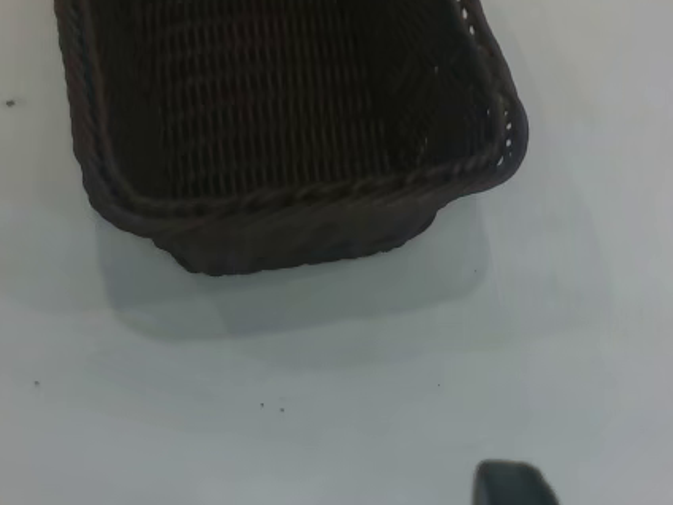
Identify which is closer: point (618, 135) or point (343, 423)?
point (343, 423)

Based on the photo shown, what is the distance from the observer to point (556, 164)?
555 millimetres

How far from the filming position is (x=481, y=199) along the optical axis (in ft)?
1.753

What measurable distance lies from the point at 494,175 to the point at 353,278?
0.115 metres

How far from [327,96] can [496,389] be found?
0.631 feet

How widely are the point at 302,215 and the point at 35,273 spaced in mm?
160

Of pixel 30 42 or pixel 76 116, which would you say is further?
pixel 30 42

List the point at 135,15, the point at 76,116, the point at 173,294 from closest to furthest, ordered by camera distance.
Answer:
the point at 76,116 → the point at 173,294 → the point at 135,15

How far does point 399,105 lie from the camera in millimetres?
523

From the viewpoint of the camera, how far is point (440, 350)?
480mm

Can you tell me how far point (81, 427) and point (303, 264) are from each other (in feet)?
0.448

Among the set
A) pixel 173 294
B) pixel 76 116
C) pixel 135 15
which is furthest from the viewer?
pixel 135 15

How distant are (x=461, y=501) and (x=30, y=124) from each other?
297 millimetres

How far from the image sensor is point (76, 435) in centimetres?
43.1

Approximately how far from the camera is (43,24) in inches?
21.94

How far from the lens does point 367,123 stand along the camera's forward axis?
545mm

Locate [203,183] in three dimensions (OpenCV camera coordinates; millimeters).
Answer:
(-70, -37, 508)

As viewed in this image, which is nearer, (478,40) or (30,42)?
(478,40)

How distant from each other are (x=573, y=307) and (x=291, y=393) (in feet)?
0.511

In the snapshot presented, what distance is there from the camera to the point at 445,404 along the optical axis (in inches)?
18.30

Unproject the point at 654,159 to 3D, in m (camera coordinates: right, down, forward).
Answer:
(0.179, -0.052, 0.566)

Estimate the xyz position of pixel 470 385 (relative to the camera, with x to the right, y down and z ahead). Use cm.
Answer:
(6.5, 6.5, 47.3)

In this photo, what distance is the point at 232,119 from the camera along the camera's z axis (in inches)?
20.95
